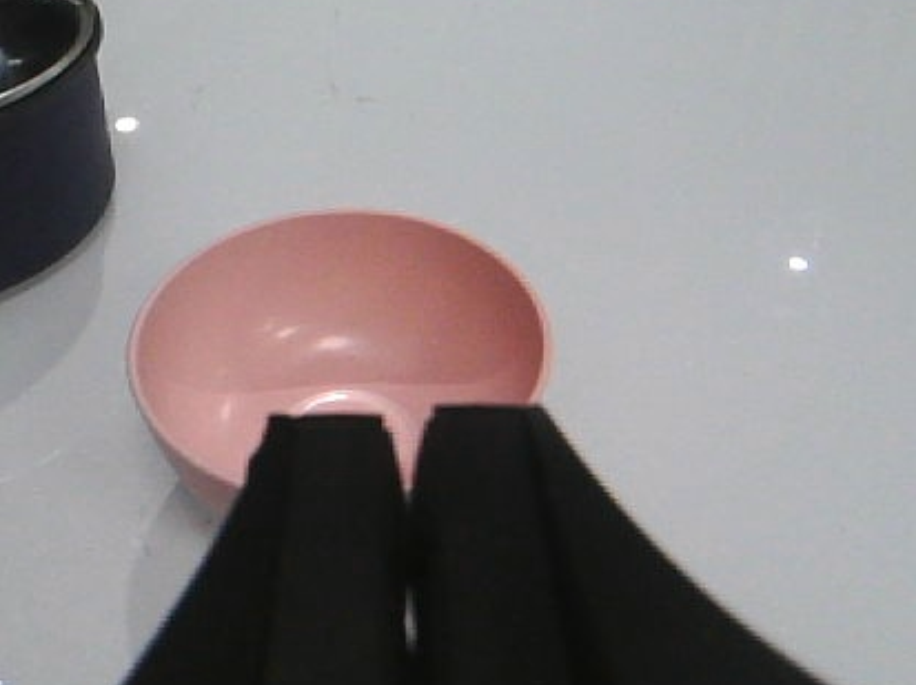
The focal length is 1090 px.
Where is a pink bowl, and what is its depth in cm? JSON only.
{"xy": [375, 313], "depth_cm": 40.9}
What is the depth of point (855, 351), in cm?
42.7
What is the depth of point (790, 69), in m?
0.61
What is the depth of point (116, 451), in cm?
38.9
